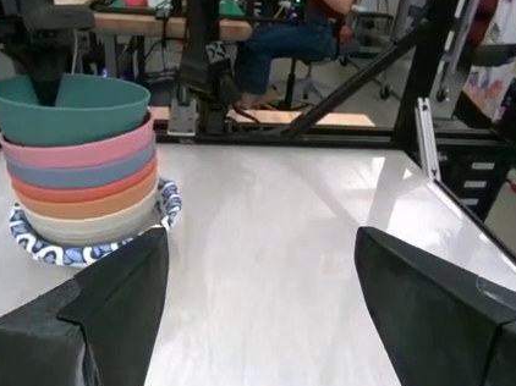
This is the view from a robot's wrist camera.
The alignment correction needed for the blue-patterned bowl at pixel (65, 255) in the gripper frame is 0.178 meters left and 0.160 meters down.
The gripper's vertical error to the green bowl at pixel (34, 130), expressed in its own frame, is 0.024 meters down.
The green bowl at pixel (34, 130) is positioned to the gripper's left.
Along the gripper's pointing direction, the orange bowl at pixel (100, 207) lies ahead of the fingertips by 0.267 meters.
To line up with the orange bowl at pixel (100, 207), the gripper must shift left.
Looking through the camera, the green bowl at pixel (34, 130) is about 0.355 meters away.
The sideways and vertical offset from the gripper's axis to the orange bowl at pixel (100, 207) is 0.136 meters left and 0.107 meters down.
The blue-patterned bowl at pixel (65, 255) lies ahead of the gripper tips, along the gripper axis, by 0.261 meters.
